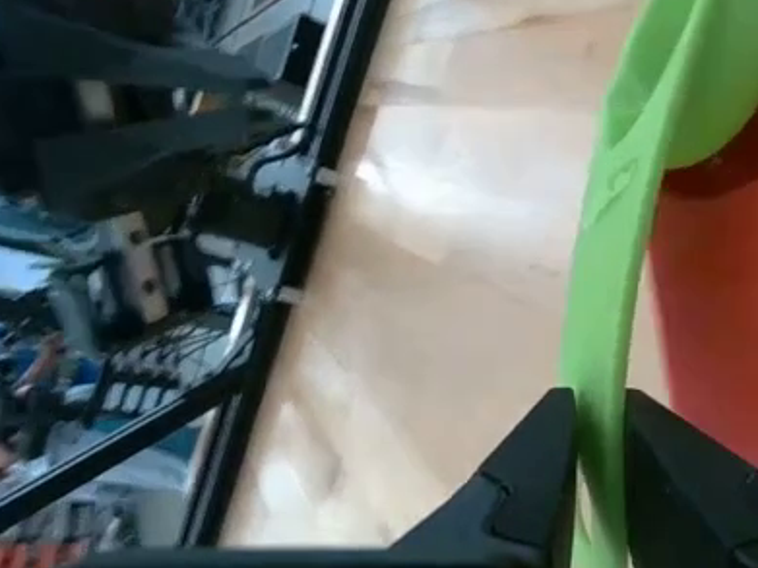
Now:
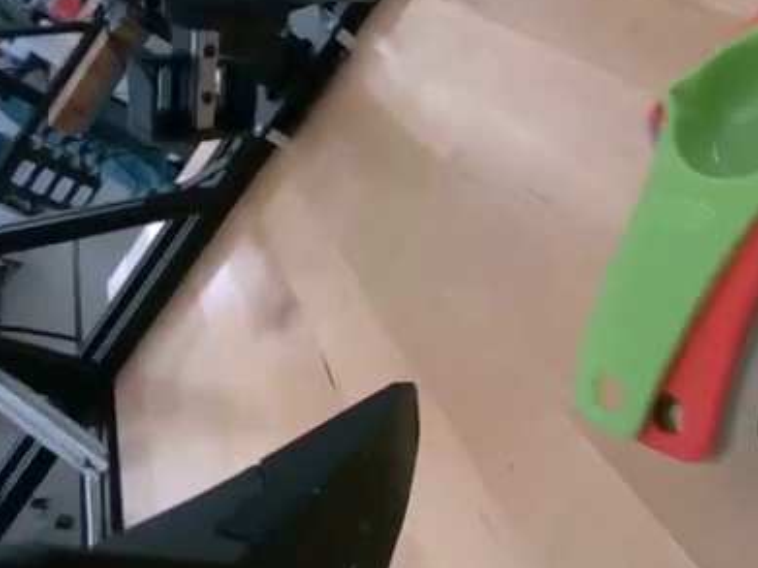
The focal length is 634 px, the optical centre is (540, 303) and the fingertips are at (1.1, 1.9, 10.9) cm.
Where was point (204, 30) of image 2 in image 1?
[118, 216]
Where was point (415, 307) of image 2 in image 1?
[450, 433]
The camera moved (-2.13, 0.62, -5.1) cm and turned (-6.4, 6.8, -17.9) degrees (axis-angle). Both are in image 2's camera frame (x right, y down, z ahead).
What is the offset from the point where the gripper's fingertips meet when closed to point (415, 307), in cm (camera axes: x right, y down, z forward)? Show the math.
In image 1: (450, 433)
Lens distortion: small
With the camera's turn undone = (450, 433) rotated by (6.4, -6.8, 17.9) degrees = (349, 318)
Shift in x = 349 - 415 = -66 px
Pixels from centre = 349 - 540 = -191 px
Depth = (focal length * move right - pixels from centre * move ahead) / shift = (634 * (-2.13) - (-191) * (-5.1)) / (-66) = (-1350.42 - 974.1) / (-66) = -2324.52 / (-66) = 35.2 cm
Right of the camera = (x - centre x) * depth / focal length = (415 - 540) * 35.2 / 634 = -6.9 cm
Down from the camera = (y - centre y) * depth / focal length = (307 - 303) * 35.2 / 634 = 0.2 cm
From the fingertips = (right, down, depth) - fingertips = (-6.9, 0.2, 35.2) - (1.1, 1.9, 10.9) = (-8.0, -1.7, 24.3) cm
Between the fingers? no
